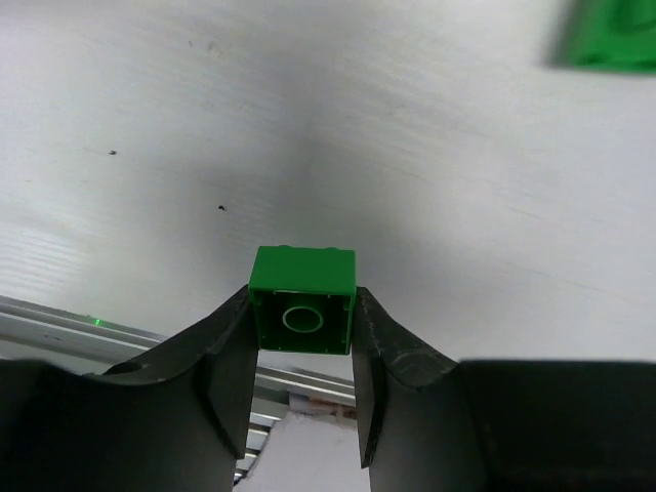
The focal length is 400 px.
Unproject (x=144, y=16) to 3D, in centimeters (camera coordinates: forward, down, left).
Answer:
(11.1, -6.5, 4.9)

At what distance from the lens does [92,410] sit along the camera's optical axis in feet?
0.15

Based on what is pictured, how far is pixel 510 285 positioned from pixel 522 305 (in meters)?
0.01

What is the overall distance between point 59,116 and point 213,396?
0.354ft

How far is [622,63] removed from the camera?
10.7 cm

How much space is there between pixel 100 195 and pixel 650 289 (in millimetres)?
218

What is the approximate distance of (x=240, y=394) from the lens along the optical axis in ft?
0.35

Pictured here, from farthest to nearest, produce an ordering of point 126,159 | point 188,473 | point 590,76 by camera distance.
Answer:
point 126,159 → point 590,76 → point 188,473

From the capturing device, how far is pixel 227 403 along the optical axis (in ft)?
0.30

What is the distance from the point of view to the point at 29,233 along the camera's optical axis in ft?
0.52

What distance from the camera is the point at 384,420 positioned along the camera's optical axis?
6.6cm

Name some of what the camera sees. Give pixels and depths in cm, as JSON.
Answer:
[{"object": "small square green brick", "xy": [301, 313], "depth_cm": 13.4}]

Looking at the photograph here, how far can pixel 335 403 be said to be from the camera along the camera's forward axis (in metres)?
0.22

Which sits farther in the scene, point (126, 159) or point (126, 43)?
point (126, 159)

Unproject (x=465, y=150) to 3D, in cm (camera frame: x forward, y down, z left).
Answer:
(13.0, -3.2, -4.7)

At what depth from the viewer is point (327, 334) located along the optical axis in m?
0.14

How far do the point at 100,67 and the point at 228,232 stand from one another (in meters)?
0.07

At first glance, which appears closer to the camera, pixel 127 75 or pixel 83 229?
pixel 127 75
